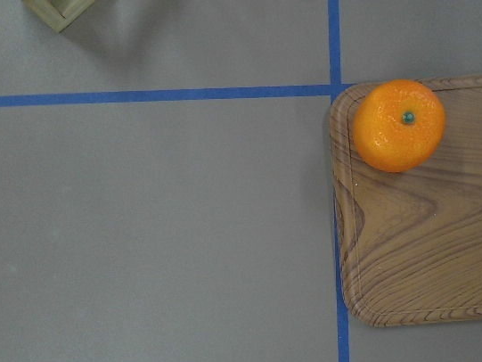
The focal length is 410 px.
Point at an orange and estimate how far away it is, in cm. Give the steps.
Location: (397, 125)
Edge pixels: (363, 161), (432, 91)
Span in pixels = √((432 - 363)² + (161 - 91)²) = 98 px
Actual span ≈ 7.4 cm
Distance = focal length · actual span / span in pixels = 410 · 7.4 / 98 = 31.0 cm
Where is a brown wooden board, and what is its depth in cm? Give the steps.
Location: (458, 242)
Edge pixels: (445, 80), (463, 320)
Span in pixels = √((463 - 445)² + (320 - 80)²) = 241 px
Actual span ≈ 21.3 cm
Distance = focal length · actual span / span in pixels = 410 · 21.3 / 241 = 36.2 cm
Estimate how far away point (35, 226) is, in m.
0.386
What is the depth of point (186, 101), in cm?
38.4
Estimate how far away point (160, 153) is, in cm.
38.4
